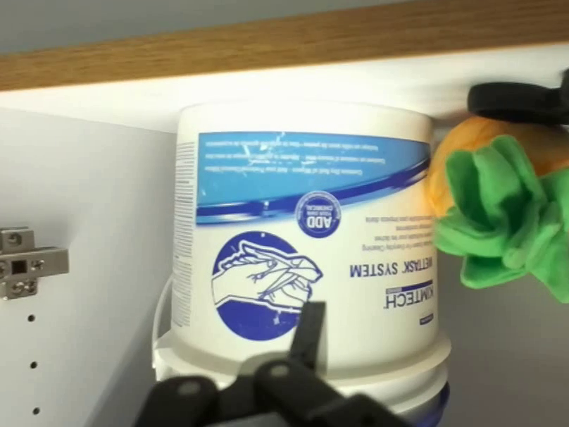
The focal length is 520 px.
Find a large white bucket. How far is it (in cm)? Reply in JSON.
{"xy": [305, 217], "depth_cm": 25.8}
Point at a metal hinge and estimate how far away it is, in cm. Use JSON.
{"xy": [17, 263], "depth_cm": 31.4}
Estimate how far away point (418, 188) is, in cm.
28.8
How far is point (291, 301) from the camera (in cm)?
26.1
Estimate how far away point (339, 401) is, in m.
0.097
